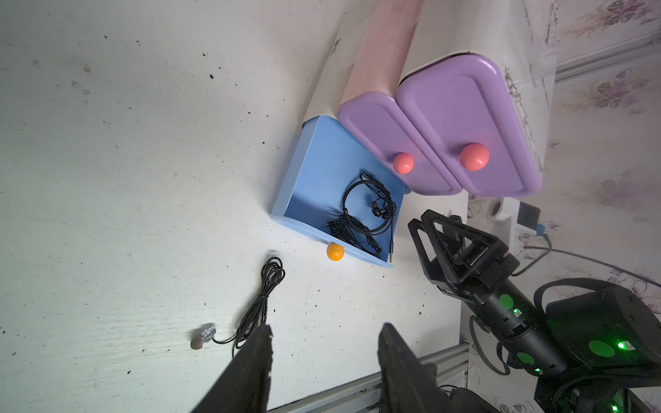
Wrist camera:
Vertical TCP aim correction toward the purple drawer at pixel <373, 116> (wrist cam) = up
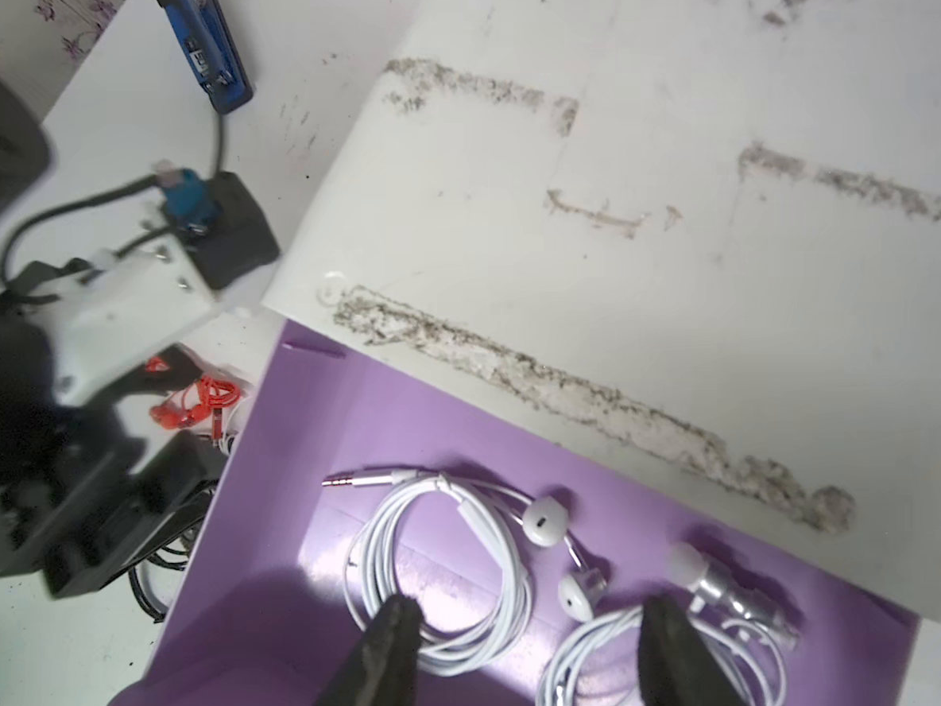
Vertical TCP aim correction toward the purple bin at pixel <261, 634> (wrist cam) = down
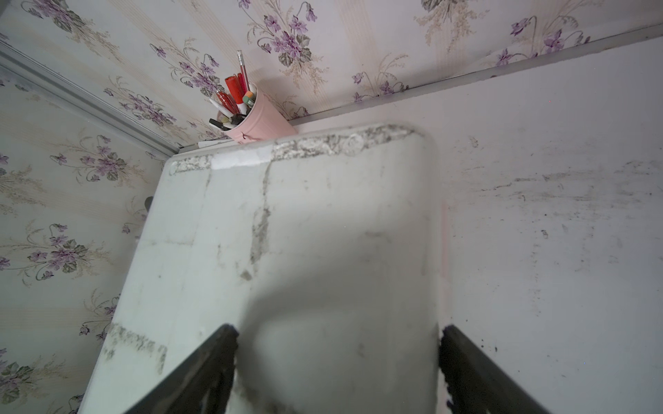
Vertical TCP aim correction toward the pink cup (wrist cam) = up
